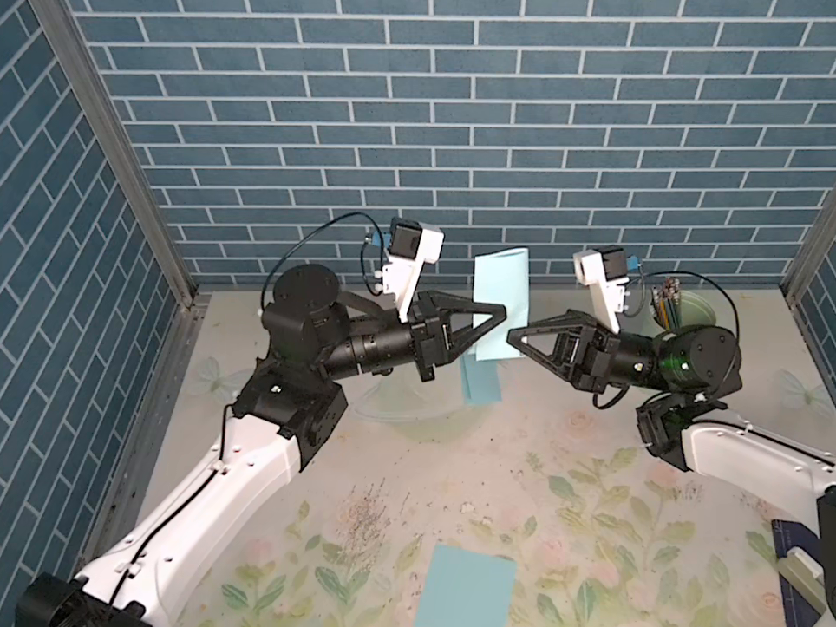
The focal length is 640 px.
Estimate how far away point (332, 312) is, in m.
0.55
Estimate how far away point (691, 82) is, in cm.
94.9
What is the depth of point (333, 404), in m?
0.58
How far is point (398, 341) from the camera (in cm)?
60.6
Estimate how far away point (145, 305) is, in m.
1.14
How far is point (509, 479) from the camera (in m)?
0.98
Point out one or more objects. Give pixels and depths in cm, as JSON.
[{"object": "coloured pencils in cup", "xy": [664, 299], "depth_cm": 98.1}]
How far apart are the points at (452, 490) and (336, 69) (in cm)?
64.6
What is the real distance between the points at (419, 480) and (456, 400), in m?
0.16
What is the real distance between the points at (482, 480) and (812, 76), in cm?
77.9
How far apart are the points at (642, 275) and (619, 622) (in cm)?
47.6
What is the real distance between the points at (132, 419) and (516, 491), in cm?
66.4
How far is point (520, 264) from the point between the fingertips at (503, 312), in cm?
5.2
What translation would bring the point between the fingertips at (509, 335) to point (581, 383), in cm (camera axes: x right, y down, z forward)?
7.2, 5.0, -2.0
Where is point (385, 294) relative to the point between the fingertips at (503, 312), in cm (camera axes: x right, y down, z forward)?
-11.5, -1.6, -3.7
